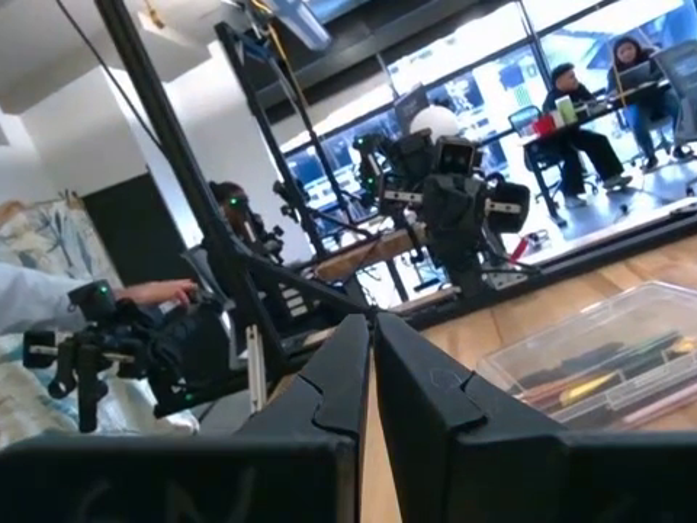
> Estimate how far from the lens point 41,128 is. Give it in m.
3.42
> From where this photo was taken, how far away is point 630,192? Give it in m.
3.71
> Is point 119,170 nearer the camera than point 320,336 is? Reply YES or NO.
NO.
